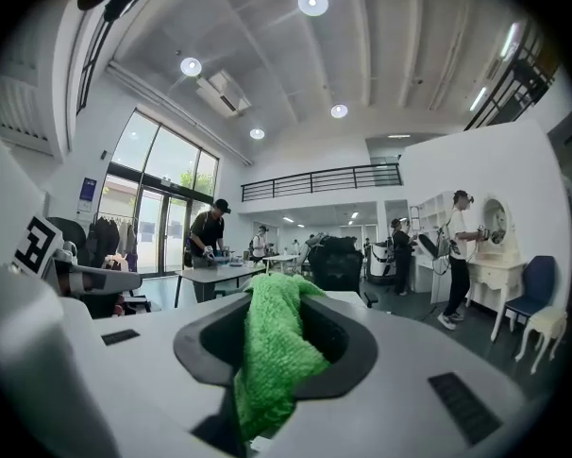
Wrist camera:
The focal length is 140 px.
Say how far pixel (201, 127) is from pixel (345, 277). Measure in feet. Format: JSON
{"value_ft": 18.1}
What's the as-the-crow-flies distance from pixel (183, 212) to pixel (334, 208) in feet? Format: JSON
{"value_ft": 16.6}
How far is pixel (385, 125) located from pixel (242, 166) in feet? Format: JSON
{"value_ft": 20.2}
